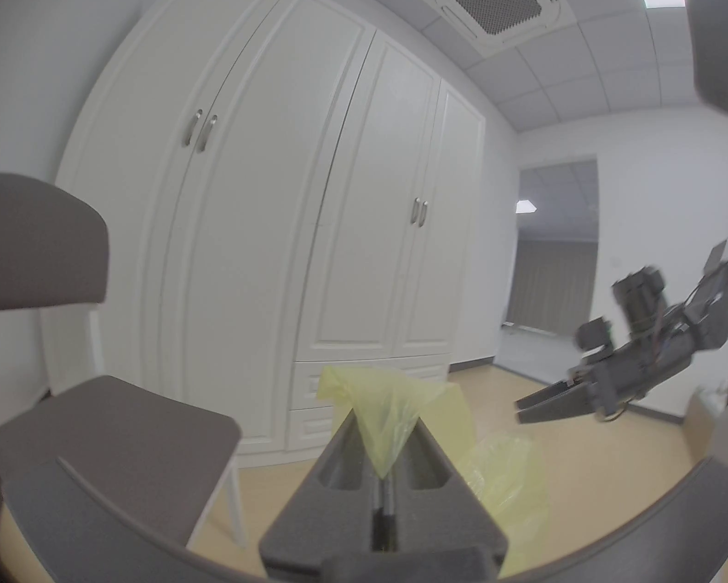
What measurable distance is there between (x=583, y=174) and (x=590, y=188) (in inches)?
19.81

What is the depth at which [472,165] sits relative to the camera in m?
1.05

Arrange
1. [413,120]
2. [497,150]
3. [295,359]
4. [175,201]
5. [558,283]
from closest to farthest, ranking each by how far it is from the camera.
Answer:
[175,201], [295,359], [413,120], [497,150], [558,283]

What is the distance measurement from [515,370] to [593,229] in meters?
4.32

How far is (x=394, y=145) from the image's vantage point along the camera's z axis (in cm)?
80.4

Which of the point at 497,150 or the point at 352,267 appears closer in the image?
the point at 352,267

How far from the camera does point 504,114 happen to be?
2.06 metres

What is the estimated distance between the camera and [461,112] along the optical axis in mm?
957

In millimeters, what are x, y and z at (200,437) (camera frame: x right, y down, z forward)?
(-279, 249, 326)

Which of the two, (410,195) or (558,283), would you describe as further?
(558,283)

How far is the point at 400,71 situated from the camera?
74.9cm

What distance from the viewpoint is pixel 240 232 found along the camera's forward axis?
1.990 feet

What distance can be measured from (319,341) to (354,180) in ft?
1.80

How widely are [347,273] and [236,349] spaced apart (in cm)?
41.8

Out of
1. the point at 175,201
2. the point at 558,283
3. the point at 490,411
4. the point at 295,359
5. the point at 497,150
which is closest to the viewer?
the point at 175,201

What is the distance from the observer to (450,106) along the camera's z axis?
0.92 m

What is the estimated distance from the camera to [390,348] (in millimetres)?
946

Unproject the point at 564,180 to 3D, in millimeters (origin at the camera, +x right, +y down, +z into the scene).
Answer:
(3237, -1769, 2825)

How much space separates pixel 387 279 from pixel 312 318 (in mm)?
312

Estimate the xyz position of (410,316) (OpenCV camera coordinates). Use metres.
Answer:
(0.194, 0.106, 0.977)

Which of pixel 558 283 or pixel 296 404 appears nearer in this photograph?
pixel 296 404

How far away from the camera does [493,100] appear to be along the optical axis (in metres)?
1.90

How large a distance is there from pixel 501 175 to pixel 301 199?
95.58 inches
